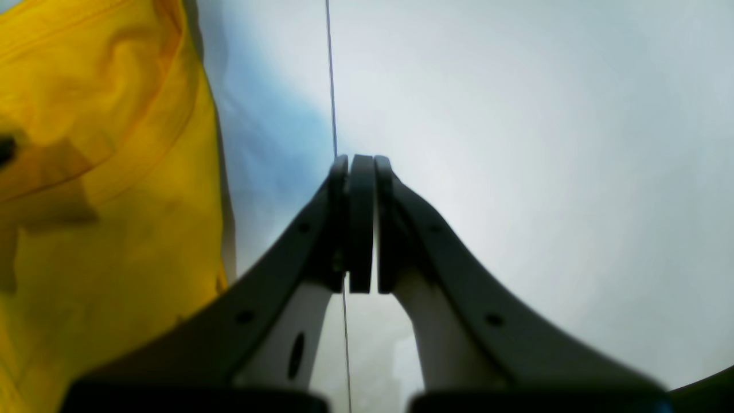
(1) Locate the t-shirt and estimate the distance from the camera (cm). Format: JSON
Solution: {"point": [104, 172], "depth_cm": 16.4}
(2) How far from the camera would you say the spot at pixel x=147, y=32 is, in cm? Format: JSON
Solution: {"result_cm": 15.9}
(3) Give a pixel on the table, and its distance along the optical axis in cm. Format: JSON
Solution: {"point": [516, 114], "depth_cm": 19.5}
